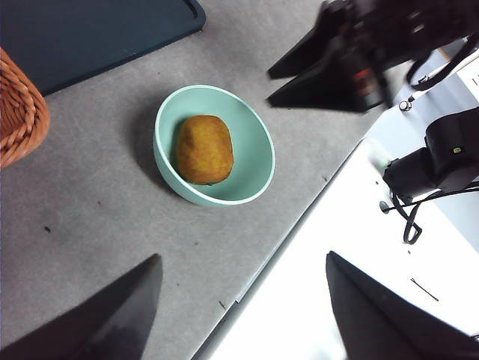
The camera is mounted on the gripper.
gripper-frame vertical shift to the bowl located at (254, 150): 25 mm down
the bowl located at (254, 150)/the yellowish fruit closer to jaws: The yellowish fruit
